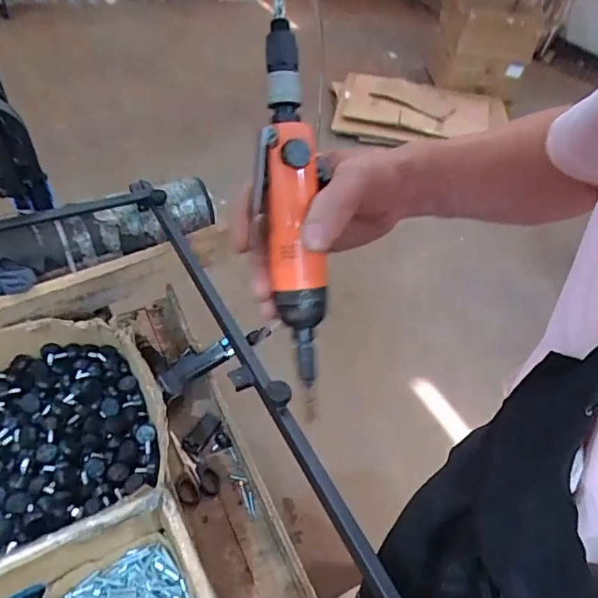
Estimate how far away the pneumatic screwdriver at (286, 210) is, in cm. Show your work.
Edge pixels: (276, 13), (309, 420)
Actual size parallel to the image plane: about 28.6 cm
Size in pixels = sqrt((309 - 276)^2 + (420 - 13)^2) = 408 px
Focal length: about 500 px
Depth = focal length * actual size / size in pixels = 500 * 28.6 / 408 = 35.0 cm
